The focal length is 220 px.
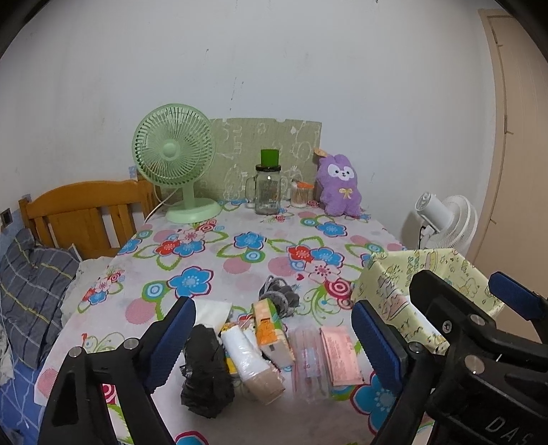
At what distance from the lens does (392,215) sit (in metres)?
0.85

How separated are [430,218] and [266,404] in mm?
829

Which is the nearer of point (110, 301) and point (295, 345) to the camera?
point (295, 345)

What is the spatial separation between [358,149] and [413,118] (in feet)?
0.99

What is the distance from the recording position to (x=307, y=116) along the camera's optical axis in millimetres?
673

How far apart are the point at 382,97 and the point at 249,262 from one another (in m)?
0.74

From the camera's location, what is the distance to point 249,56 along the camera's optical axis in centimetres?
56.6

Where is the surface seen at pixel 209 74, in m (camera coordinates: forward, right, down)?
(0.579, -0.206, -0.490)

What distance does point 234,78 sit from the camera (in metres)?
0.59

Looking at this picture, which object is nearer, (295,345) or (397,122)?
(295,345)

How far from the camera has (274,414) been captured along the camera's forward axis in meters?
0.16

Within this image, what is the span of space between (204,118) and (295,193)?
36.8 cm

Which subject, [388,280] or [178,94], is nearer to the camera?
[388,280]

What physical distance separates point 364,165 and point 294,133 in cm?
28.9

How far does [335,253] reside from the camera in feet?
1.51

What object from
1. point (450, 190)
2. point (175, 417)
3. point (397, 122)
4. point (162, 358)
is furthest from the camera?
point (450, 190)

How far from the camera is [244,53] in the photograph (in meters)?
0.56

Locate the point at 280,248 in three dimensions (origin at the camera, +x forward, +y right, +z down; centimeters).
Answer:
(47.4, 1.5, 5.6)

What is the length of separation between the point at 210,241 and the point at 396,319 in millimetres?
415

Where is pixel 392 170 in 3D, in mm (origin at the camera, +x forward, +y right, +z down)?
(771, 473, -214)

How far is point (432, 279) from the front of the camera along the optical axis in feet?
0.26

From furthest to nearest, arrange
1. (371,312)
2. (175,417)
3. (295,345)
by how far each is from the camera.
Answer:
(295,345) > (175,417) > (371,312)

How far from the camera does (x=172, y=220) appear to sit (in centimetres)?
59.0
